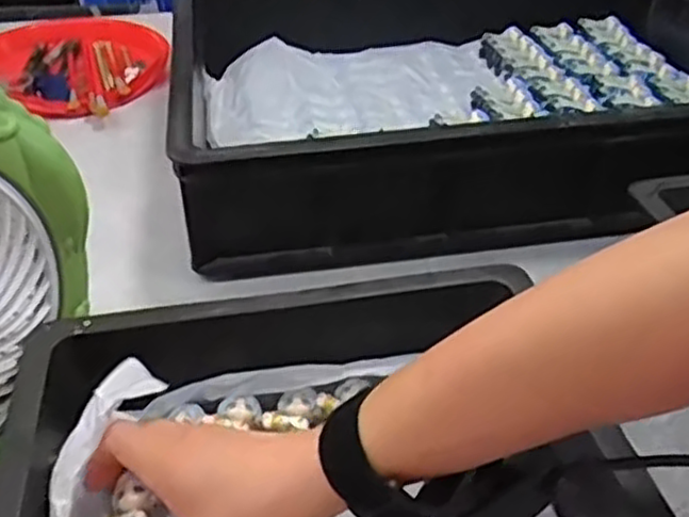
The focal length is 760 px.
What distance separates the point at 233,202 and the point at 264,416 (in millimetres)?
189

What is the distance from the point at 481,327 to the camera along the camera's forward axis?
314mm

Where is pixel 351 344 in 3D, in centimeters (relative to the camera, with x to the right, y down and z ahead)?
(0.5, 6.0, 53.5)

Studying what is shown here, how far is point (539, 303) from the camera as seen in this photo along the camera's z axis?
301 millimetres

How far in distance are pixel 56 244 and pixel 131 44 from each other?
637mm

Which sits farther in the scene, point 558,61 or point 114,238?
point 558,61

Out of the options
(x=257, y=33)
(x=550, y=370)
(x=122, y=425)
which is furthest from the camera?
(x=257, y=33)

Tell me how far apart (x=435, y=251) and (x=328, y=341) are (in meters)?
0.174

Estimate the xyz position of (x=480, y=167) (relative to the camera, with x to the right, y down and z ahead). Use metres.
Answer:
(0.112, -0.074, 0.615)

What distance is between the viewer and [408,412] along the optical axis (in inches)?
12.91

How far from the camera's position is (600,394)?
301mm

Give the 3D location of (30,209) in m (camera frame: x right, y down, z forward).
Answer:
(-0.185, -0.029, 0.450)

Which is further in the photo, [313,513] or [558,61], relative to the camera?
[558,61]

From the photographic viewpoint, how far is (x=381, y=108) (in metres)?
0.814

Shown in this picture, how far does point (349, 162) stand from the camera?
0.611 meters

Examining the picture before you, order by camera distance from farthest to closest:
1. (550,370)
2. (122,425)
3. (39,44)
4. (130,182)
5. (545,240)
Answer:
(39,44), (130,182), (545,240), (122,425), (550,370)

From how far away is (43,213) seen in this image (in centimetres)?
45.5

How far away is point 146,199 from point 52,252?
0.273 metres

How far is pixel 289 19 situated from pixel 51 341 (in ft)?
1.798

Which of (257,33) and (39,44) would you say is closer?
(257,33)

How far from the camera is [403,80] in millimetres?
847

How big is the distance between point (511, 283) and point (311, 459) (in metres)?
0.210

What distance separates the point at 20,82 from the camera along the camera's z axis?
2.947 feet
